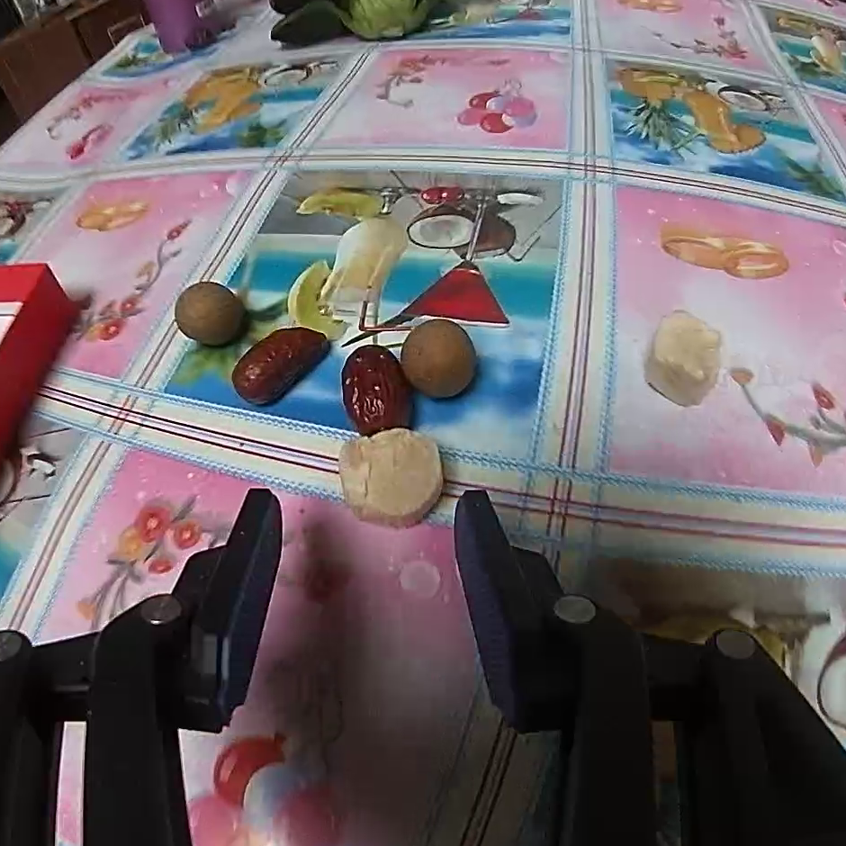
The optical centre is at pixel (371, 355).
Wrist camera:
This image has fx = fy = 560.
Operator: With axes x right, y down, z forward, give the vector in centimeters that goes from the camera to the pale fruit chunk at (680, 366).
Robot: 8.7, 0.2, 13.6
